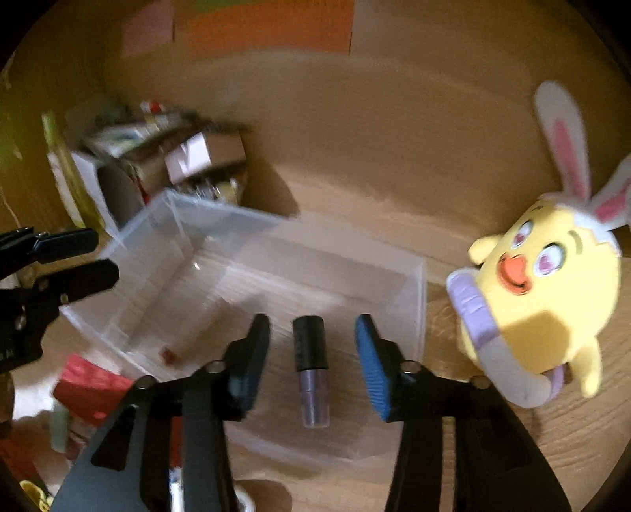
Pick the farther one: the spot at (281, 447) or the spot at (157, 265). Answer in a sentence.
Comparing how far the spot at (281, 447) and the spot at (157, 265) are from the camera, the farther is the spot at (157, 265).
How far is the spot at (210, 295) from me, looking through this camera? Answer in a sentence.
Judging by eye, the spot at (210, 295) is 230 mm from the camera.
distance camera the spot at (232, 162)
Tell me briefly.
The spot at (232, 162) sits 265 mm from the camera.
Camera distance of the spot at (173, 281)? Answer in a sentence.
In camera coordinates, the spot at (173, 281) has a depth of 235 mm.
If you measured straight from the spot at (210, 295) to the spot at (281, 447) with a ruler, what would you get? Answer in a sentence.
In the real scene, the spot at (210, 295) and the spot at (281, 447) are separated by 159 mm, point to point.
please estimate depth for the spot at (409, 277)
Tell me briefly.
The scene depth at the spot at (409, 277) is 193 mm.
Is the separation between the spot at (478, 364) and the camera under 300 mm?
Yep.
